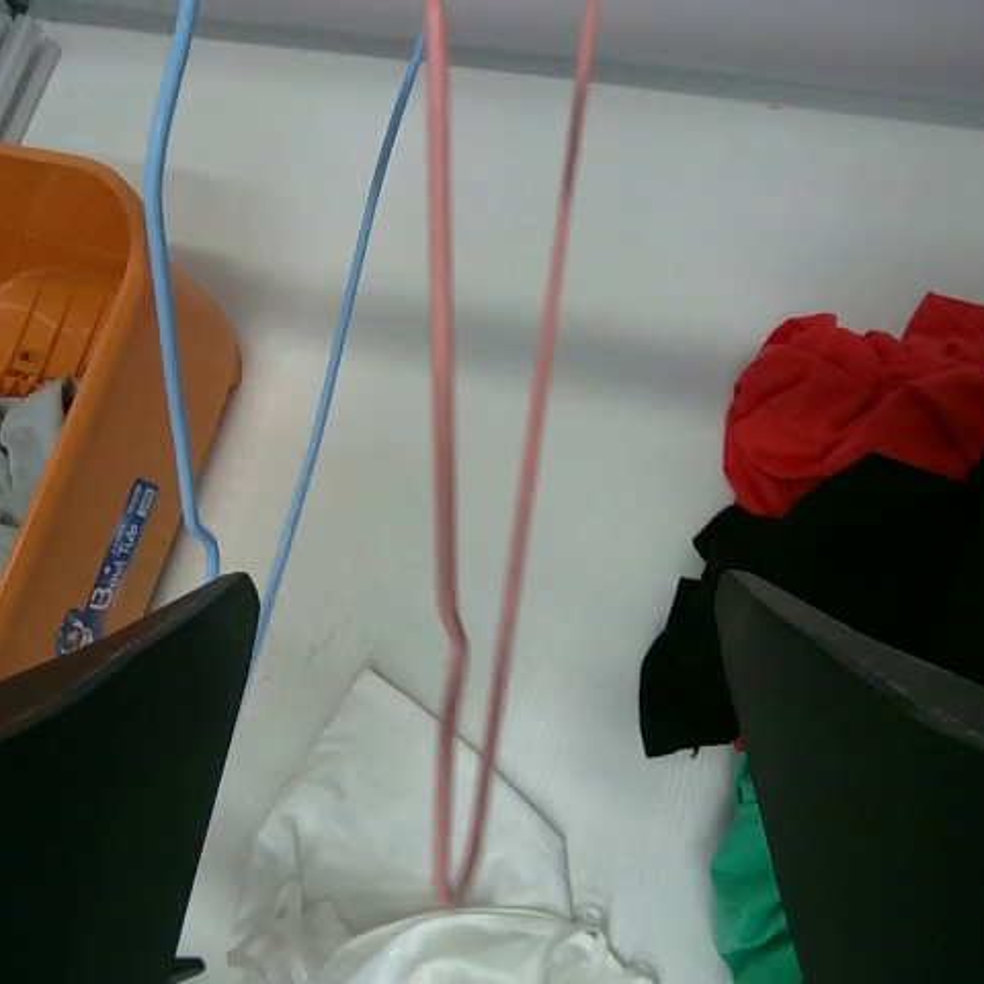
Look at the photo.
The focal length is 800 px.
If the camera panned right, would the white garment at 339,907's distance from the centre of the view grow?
yes
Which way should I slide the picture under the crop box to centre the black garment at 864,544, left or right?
left
